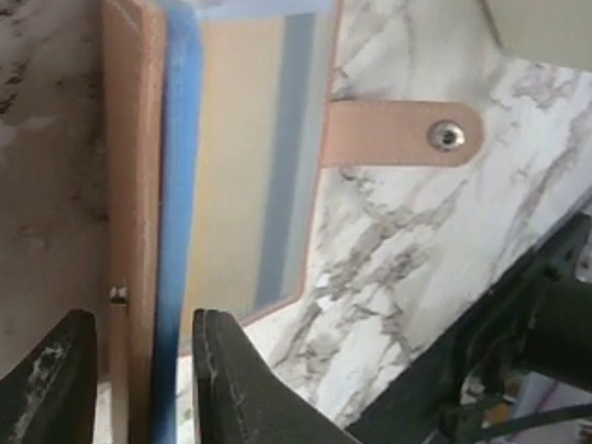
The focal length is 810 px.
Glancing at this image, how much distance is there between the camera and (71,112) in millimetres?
170

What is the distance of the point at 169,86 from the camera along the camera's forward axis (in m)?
0.13

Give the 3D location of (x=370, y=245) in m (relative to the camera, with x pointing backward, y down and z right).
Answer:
(-0.315, 0.009, 0.027)

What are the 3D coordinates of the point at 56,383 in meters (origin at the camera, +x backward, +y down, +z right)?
(-0.102, 0.021, -0.031)

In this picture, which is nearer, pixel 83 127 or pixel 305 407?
pixel 305 407

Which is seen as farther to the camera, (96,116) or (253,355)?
(96,116)

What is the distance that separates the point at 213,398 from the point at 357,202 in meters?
0.20

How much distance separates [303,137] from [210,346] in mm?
114

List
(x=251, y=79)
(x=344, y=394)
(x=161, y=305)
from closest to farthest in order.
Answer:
(x=161, y=305) < (x=251, y=79) < (x=344, y=394)

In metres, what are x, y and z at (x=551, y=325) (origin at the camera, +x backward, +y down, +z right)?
(-0.488, 0.060, 0.145)

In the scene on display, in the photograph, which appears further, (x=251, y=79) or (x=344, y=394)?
(x=344, y=394)

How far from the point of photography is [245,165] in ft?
0.68

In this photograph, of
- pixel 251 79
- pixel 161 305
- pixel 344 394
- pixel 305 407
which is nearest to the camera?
pixel 305 407

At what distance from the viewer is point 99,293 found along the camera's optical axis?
194 millimetres

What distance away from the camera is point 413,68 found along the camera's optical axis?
0.30m

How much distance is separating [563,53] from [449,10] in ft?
0.16

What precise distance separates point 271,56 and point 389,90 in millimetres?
97

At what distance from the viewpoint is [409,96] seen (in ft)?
1.00

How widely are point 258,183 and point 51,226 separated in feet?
0.20

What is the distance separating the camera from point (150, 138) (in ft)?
0.42

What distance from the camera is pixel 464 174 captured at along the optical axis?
1.239ft

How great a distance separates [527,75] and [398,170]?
5.00 inches

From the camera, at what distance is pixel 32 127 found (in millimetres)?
162
